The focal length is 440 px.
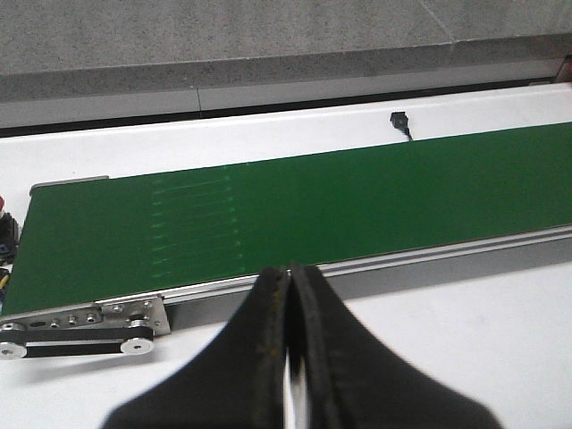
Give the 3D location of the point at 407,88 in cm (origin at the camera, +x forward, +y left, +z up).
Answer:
(69.2, -19.1, 16.6)

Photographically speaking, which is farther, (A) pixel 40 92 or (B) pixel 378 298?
(A) pixel 40 92

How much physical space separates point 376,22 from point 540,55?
258mm

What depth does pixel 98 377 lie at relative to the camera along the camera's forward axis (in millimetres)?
392

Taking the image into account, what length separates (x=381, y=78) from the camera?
0.664 m

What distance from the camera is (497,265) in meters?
0.481

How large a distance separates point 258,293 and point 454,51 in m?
0.634

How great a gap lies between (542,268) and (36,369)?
513mm

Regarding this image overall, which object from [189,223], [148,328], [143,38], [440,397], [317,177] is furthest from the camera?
[143,38]

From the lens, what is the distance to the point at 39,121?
0.616m

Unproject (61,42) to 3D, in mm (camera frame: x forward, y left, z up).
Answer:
(605, 309, 208)

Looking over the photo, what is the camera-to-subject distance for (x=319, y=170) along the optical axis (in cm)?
48.2

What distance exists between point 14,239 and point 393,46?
20.77 inches

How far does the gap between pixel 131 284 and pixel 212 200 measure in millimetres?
115

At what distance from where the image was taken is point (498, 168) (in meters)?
0.483

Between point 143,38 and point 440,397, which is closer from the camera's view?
point 440,397

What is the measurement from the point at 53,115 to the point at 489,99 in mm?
651

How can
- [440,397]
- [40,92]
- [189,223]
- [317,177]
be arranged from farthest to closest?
[40,92]
[317,177]
[189,223]
[440,397]

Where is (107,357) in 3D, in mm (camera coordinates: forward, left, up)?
(404, 164, -149)

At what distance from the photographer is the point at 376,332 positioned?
0.427 meters

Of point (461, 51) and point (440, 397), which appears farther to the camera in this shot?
point (461, 51)

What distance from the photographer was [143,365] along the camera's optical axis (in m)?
0.401

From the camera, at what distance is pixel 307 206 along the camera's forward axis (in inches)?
17.55
